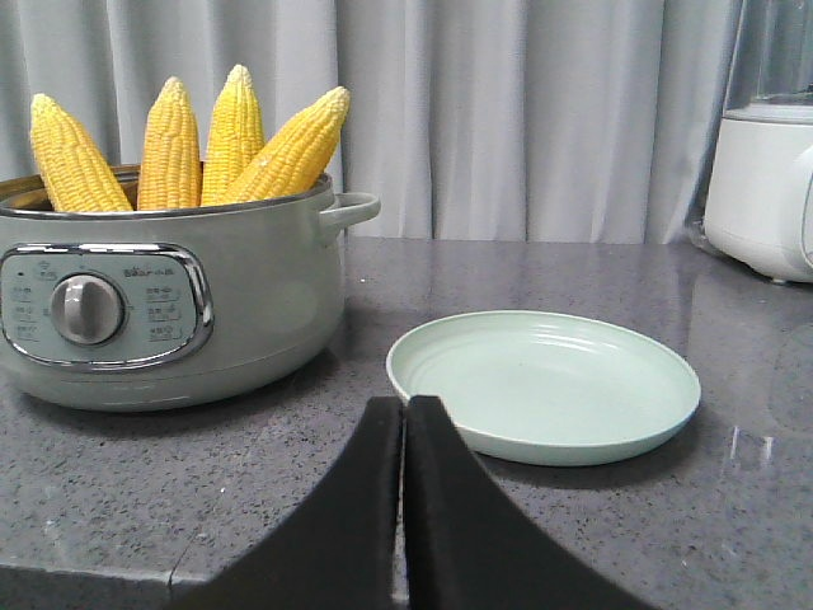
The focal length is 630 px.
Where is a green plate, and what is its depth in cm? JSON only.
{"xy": [543, 383], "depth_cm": 43.3}
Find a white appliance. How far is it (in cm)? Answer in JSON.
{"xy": [762, 192], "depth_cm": 64.8}
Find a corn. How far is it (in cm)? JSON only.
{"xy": [192, 145], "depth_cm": 52.6}
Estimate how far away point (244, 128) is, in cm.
51.6
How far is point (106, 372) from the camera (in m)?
0.364
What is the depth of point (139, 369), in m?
0.364
